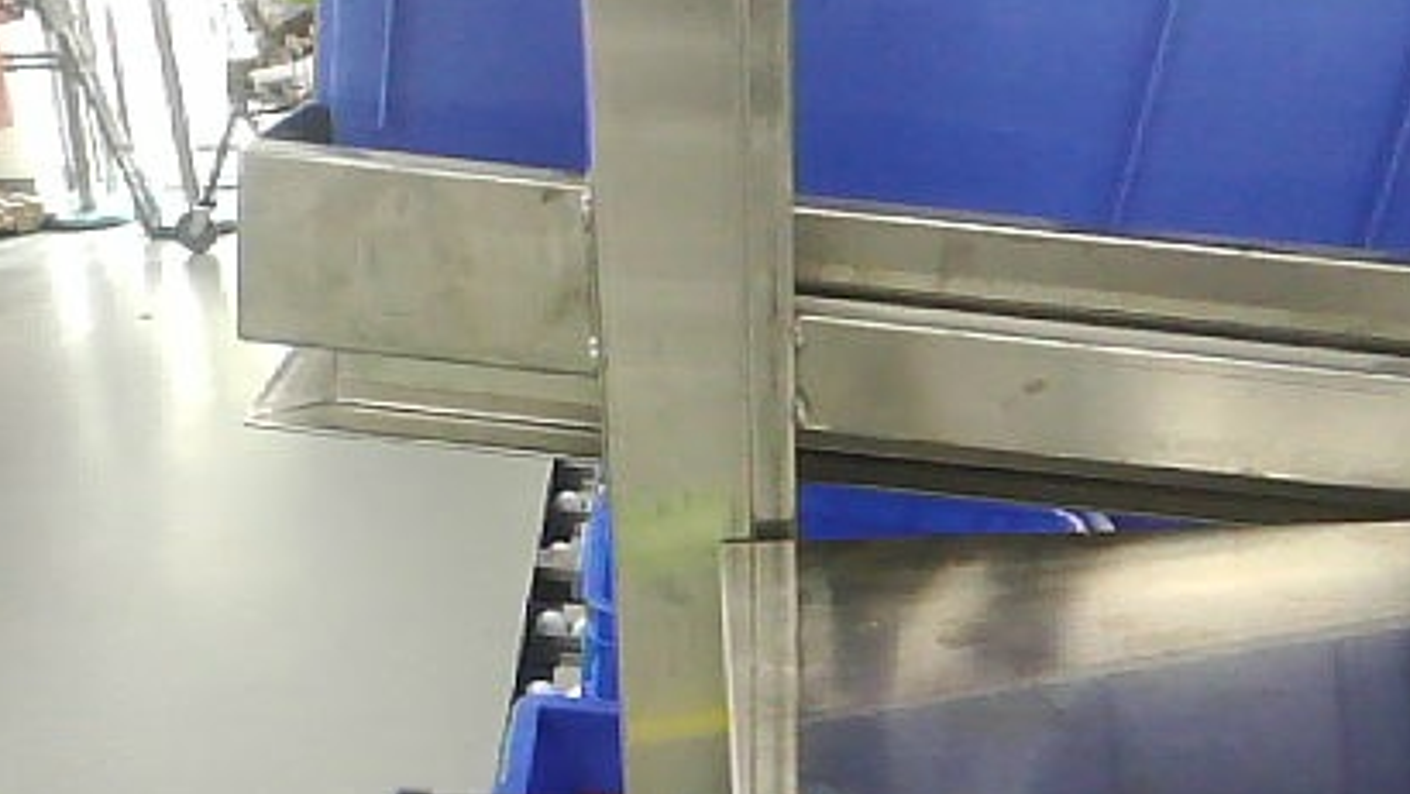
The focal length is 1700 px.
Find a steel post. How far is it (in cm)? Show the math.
Pixel: (682, 245)
Endpoints: (599, 324), (788, 321)
Span in pixels = √((788 - 599)² + (324 - 321)²) = 189 px
Actual span ≈ 6.0 cm
Depth = focal length × actual span / span in pixels = 1700 × 6.0 / 189 = 54.0 cm
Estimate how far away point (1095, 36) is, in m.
0.640
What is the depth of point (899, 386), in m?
0.561
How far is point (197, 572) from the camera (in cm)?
226.5
